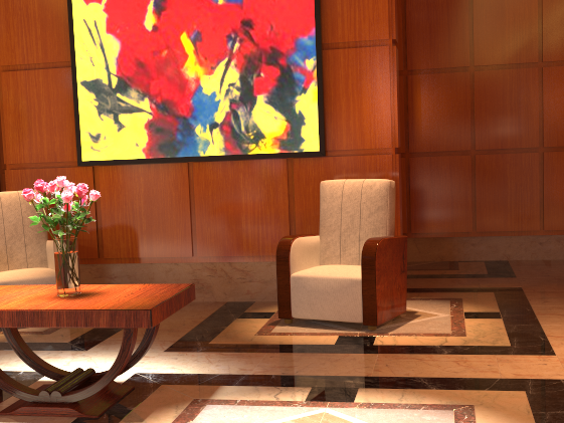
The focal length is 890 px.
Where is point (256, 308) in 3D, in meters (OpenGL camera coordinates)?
(-0.19, -0.74, -6.74)

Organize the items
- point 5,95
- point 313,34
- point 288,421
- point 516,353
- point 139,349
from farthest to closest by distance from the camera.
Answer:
point 5,95 > point 313,34 > point 516,353 > point 139,349 > point 288,421

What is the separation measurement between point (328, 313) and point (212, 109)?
195cm

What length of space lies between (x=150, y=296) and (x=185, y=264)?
2.87 meters

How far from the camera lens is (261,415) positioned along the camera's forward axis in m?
4.08

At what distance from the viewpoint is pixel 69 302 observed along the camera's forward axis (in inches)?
164

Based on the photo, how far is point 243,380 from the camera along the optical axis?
15.4 ft

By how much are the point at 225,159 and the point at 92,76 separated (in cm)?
126

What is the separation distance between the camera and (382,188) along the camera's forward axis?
6.18 metres

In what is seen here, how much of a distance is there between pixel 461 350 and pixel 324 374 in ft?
3.06

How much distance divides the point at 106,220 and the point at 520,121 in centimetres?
410

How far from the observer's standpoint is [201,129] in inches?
272

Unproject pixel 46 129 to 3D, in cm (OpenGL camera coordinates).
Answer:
(-192, 67, -720)

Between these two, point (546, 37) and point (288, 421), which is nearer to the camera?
point (288, 421)

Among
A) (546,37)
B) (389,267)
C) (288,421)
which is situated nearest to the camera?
(288,421)

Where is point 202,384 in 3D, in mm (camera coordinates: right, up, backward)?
(-419, -911, -4647)

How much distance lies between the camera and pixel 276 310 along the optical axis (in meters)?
6.63

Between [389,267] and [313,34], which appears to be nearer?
[389,267]

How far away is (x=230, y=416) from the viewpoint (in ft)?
13.4

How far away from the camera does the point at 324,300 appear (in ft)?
19.4

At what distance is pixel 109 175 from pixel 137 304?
10.7 ft

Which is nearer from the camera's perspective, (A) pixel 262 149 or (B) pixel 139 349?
(B) pixel 139 349

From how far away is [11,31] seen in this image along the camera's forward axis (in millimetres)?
7187
